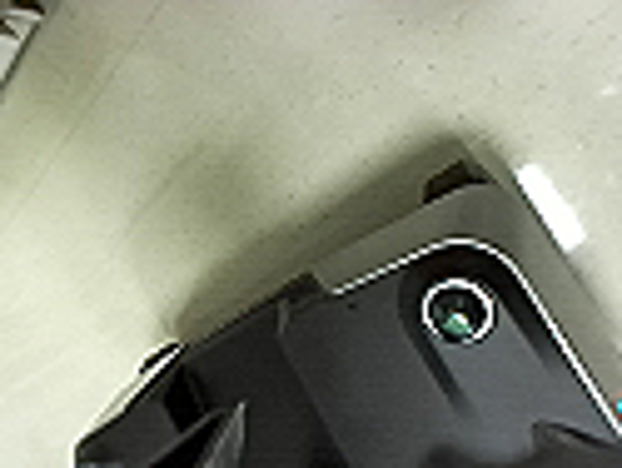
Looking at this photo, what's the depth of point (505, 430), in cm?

36.2 cm

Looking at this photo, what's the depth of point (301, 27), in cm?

63.0 cm

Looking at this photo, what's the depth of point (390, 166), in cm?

63.2 cm

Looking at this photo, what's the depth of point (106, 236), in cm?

85.9 cm

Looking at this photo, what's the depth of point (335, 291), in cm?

40.8 cm

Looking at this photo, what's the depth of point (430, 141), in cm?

60.6 cm

